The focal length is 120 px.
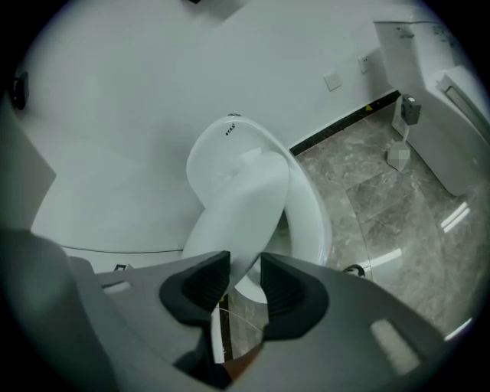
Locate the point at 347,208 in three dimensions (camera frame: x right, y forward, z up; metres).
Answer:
(0.523, 0.477, -0.076)

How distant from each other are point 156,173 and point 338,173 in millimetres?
1299

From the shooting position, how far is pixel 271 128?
2.050 feet

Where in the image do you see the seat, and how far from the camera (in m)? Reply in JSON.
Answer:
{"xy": [312, 214], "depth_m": 0.239}

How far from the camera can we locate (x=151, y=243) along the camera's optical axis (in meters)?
0.599

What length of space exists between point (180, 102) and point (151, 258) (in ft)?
3.059

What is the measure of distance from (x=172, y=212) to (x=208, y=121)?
689mm

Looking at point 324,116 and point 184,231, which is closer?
point 324,116

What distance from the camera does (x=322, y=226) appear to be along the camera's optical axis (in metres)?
0.221

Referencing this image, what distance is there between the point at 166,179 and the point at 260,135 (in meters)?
0.883

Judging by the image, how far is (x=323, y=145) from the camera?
679 millimetres

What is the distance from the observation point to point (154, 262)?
0.565 m

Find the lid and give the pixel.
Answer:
[241,206]

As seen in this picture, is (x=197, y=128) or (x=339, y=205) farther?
(x=197, y=128)

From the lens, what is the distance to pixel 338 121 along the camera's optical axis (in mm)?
553

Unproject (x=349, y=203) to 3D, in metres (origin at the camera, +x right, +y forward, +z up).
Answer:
(0.535, 0.480, -0.049)

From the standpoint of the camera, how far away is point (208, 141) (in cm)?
38.4

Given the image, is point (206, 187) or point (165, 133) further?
point (165, 133)

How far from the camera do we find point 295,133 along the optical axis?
25.64 inches
